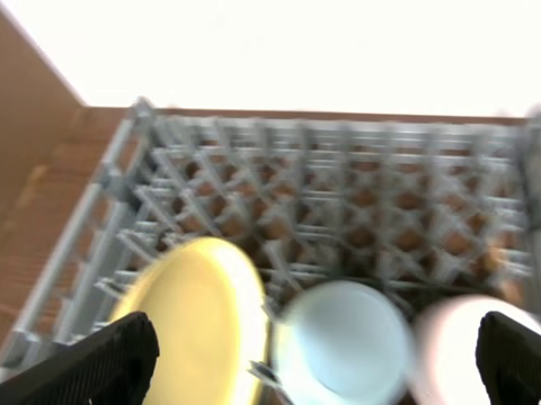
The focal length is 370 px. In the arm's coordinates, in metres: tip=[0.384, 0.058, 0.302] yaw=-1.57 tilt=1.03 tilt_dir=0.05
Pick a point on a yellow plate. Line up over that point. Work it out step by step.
Yellow plate: at (196, 291)
Spot straight below the gripper: below the picture
Offset right in the picture ≈ -0.111 m
Offset up in the picture ≈ 0.080 m
Picture right, in the arm's axes = (cos(yaw), sin(yaw)) = (cos(-1.57), sin(-1.57)) = (0.001, -1.000)
Picture up, in the arm's axes = (-sin(yaw), cos(yaw)) = (1.000, 0.001)
Move = offset right × picture right + offset up × picture up = -0.111 × (0.001, -1.000) + 0.080 × (1.000, 0.001) = (0.080, 0.111) m
Goal = tip + move = (0.384, 0.058) + (0.080, 0.111) = (0.464, 0.169) m
Length of the move = √(0.080² + 0.111²) = 0.137 m
Lined up before moving (within 0.02 m)? 0.137 ≥ 0.02, so no
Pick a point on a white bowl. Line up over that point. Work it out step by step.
White bowl: at (344, 352)
Spot straight below the gripper: below the picture
Offset right in the picture ≈ 0.011 m
Offset up in the picture ≈ 0.033 m
Picture right, in the arm's axes = (cos(yaw), sin(yaw)) = (cos(-1.57), sin(-1.57)) = (0.001, -1.000)
Picture up, in the arm's axes = (-sin(yaw), cos(yaw)) = (1.000, 0.001)
Move = offset right × picture right + offset up × picture up = 0.011 × (0.001, -1.000) + 0.033 × (1.000, 0.001) = (0.033, -0.011) m
Goal = tip + move = (0.384, 0.058) + (0.033, -0.011) = (0.417, 0.047) m
Length of the move = √(0.033² + (-0.011)²) = 0.035 m
Lined up before moving (within 0.02 m)? 0.035 ≥ 0.02, so no
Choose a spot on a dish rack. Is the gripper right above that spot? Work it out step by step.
Dish rack: at (424, 209)
Spot straight below the gripper: below the picture
Offset right in the picture ≈ 0.114 m
Offset up in the picture ≈ 0.208 m
Picture right, in the arm's axes = (cos(yaw), sin(yaw)) = (cos(-1.57), sin(-1.57)) = (0.001, -1.000)
Picture up, in the arm's axes = (-sin(yaw), cos(yaw)) = (1.000, 0.001)
Move = offset right × picture right + offset up × picture up = 0.114 × (0.001, -1.000) + 0.208 × (1.000, 0.001) = (0.208, -0.114) m
Goal = tip + move = (0.384, 0.058) + (0.208, -0.114) = (0.592, -0.056) m
Length of the move = √(0.208² + (-0.114)²) = 0.237 m
Lined up (within 0.02 m)? 0.237 ≥ 0.02, so no
